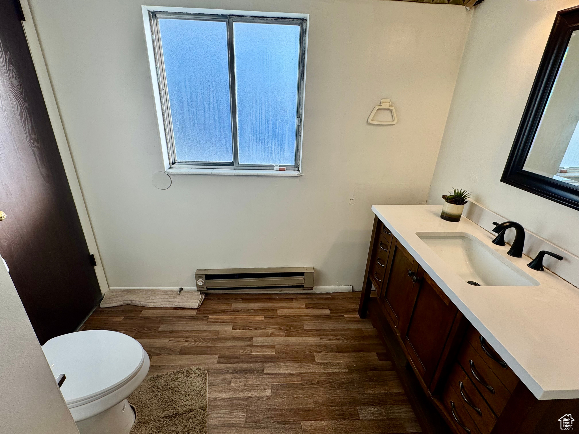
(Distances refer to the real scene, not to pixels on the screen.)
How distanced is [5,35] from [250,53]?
50.7 inches

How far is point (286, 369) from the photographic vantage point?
1.69 m

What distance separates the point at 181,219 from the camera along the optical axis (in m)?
2.09

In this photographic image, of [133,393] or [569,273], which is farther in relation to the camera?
[133,393]

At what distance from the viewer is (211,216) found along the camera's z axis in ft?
6.87

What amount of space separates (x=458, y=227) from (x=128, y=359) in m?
1.82

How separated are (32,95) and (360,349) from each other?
256 cm

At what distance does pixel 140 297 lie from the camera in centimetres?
221

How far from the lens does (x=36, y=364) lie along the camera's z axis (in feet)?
2.24

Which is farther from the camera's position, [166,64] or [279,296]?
[279,296]

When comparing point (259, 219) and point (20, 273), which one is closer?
point (20, 273)

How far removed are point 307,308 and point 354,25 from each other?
202 cm

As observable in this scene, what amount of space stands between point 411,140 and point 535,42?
777 mm

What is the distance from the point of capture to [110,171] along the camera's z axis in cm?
191

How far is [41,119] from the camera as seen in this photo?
1.62 m

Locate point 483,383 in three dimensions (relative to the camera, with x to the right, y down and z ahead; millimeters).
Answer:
(646, 554, 898)

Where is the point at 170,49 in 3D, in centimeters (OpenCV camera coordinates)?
(-78, -110, 177)

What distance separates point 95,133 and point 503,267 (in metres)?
2.49

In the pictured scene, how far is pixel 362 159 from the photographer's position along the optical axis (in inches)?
78.1

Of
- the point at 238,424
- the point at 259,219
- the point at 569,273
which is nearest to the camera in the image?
the point at 569,273

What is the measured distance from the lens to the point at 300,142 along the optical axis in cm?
198

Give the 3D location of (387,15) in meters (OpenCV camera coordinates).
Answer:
(0.60, -1.23, 1.65)

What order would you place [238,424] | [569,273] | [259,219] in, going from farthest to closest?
[259,219] → [238,424] → [569,273]
